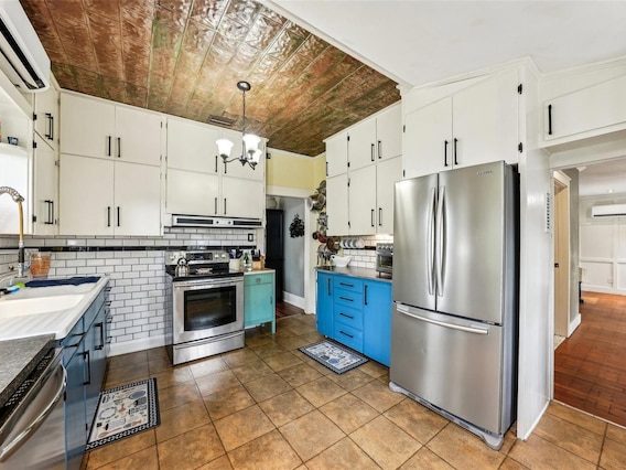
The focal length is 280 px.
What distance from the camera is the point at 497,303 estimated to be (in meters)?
1.75

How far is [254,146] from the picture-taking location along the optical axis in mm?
2591

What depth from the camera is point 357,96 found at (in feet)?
9.42

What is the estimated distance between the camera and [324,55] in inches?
86.9

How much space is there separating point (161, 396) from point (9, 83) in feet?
7.96

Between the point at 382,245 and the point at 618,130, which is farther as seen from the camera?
the point at 382,245

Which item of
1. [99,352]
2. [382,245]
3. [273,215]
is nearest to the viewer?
[99,352]

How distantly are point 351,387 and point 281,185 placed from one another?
10.2ft

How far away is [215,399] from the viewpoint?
7.78 ft

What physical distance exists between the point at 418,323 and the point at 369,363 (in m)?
1.02

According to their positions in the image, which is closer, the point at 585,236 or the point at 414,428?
the point at 414,428

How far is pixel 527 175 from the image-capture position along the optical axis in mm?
1835

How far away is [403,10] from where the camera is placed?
1.54 m

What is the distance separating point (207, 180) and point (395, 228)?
245 centimetres

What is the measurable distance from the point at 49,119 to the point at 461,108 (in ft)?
11.5

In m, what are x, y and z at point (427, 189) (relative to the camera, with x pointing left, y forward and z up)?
(-0.90, 2.14, 0.36)

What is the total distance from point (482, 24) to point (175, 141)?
3.20 metres

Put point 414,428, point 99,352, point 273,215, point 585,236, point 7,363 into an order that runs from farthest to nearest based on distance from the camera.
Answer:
1. point 585,236
2. point 273,215
3. point 99,352
4. point 414,428
5. point 7,363

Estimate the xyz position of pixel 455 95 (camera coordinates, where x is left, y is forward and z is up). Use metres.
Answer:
(-1.15, 2.17, 1.12)

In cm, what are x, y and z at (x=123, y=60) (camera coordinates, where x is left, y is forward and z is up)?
(155, 238, 144)

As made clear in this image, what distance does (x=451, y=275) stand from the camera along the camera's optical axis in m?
1.97

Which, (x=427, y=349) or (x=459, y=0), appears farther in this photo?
(x=427, y=349)

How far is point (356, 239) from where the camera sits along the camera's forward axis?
158 inches
